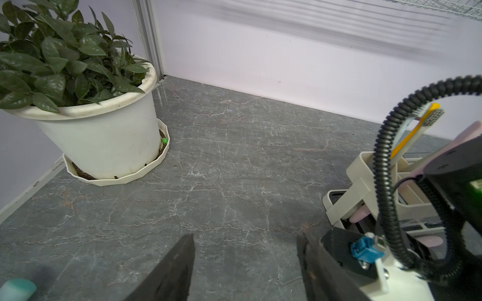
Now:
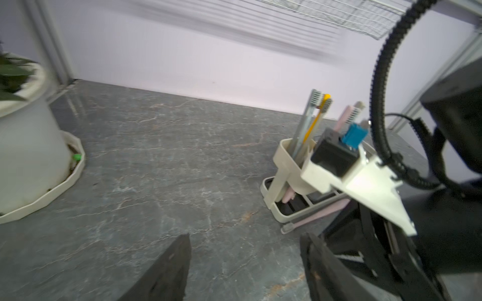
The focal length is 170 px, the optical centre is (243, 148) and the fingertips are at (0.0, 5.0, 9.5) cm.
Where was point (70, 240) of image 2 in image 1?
[156, 208]
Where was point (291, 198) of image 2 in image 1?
[362, 219]
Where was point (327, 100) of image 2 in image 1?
[436, 110]
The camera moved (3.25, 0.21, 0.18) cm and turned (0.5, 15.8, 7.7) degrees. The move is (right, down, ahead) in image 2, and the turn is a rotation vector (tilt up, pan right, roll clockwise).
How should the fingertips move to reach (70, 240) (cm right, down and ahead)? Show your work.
Same point in image 1: (156, 208)
Lens distortion: small
Without the rotation = (156, 208) rotated by (-0.5, -15.8, -7.7) degrees = (97, 239)
Parallax in x = 97 - 70 = 27 px
Pixels from centre = 97 - 243 = -146 px
Depth = (focal length * move right - pixels from centre * move ahead) / parallax = (170 * 3.25 - (-146) * 0.18) / 27 = (552.5 - (-26.28)) / 27 = 578.78 / 27 = 21.4 cm
Right of the camera: about -21.9 cm
Down from the camera: about 10.9 cm
Offset = (right, down, depth) - fingertips = (-21.9, 10.9, 21.4) - (0.0, 5.0, 9.5) = (-21.9, 5.9, 11.9) cm
Between the fingers? no
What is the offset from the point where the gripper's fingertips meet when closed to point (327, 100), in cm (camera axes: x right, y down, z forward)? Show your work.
Same point in image 1: (436, 110)
Lens distortion: small
Without the rotation = (436, 110) rotated by (-0.5, -15.8, -7.7) degrees = (348, 102)
Parallax in x = 348 - 327 = 21 px
Pixels from centre = 348 - 243 = 105 px
Depth = (focal length * move right - pixels from centre * move ahead) / parallax = (170 * 3.25 - 105 * 0.18) / 21 = (552.5 - 18.9) / 21 = 533.6 / 21 = 25.4 cm
Right of the camera: about 12.7 cm
Down from the camera: about -6.8 cm
Offset = (right, down, depth) - fingertips = (12.7, -6.8, 25.4) - (0.0, 5.0, 9.5) = (12.7, -11.8, 15.9) cm
Between the fingers? no
